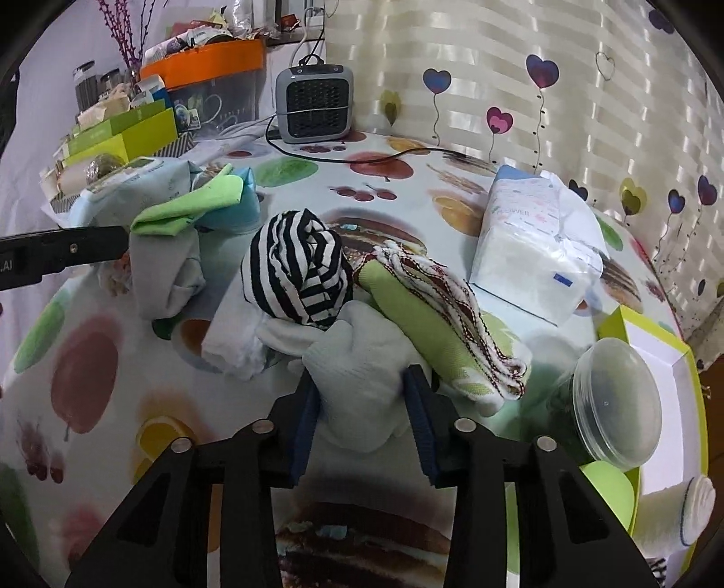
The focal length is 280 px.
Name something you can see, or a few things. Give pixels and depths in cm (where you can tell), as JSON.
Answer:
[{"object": "white glove", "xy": [357, 362], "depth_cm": 10.6}, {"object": "striped sock", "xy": [298, 276], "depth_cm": 14.2}, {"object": "tray", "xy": [678, 357]}]

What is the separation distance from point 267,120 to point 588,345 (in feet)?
2.306

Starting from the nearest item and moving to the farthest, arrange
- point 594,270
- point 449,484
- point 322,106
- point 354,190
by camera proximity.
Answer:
point 449,484, point 594,270, point 354,190, point 322,106

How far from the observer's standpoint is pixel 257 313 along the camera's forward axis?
0.431ft

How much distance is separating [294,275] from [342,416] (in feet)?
0.248

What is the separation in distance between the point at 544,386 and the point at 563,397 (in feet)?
0.159

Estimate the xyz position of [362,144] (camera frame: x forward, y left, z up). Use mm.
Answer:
(392, -3, 252)

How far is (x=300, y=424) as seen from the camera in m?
0.081

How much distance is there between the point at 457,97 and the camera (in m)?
0.344

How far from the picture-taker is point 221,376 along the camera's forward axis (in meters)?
0.140

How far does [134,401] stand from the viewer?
0.121 meters

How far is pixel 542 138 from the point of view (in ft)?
1.168

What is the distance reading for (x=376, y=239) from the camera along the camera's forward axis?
0.225 metres

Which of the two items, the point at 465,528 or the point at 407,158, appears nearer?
the point at 465,528

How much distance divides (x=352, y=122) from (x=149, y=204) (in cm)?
39.7

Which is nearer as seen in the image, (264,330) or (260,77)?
(264,330)

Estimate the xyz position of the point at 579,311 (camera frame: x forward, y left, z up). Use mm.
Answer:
(189, -193, -7)

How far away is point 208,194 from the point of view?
16.9 centimetres
